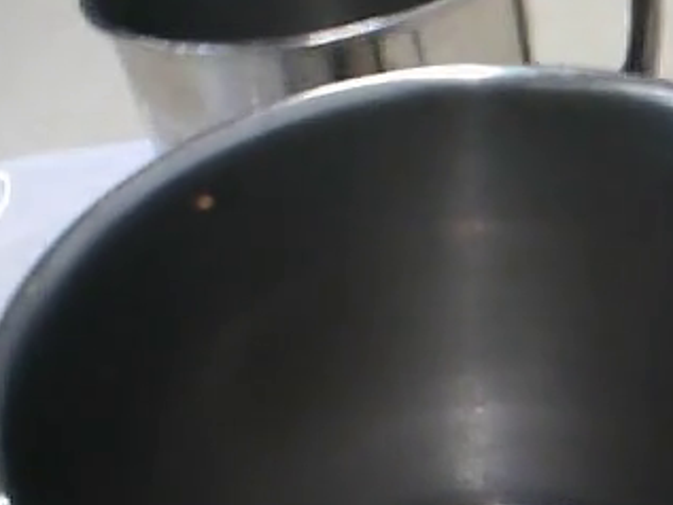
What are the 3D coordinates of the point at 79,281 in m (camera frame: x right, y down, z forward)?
(-0.026, 0.003, 0.112)

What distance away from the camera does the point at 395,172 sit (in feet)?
0.434

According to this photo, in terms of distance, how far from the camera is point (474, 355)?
14.6 cm

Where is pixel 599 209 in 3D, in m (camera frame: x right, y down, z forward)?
(0.033, -0.005, 0.129)

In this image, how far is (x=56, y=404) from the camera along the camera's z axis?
0.354ft

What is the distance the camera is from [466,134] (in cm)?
12.9

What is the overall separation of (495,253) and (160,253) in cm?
4.4

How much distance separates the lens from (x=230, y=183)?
0.413 ft

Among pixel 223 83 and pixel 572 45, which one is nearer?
pixel 223 83

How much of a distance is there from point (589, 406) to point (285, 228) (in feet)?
0.165

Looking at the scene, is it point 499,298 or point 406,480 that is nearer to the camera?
point 406,480

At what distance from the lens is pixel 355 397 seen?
147 mm

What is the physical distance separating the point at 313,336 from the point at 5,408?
0.160 ft

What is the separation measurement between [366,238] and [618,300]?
0.034 m

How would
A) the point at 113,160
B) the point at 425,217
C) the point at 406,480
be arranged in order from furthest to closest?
the point at 113,160
the point at 425,217
the point at 406,480

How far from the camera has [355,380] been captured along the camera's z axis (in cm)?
14.5

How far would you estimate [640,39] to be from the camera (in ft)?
0.713

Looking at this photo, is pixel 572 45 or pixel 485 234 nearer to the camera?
pixel 485 234

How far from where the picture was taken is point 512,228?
135mm

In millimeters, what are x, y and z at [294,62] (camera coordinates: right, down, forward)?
(-7, -30, 164)

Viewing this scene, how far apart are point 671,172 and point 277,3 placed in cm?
13.3

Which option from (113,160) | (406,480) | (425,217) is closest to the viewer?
(406,480)

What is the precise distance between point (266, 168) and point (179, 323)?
2.1 cm
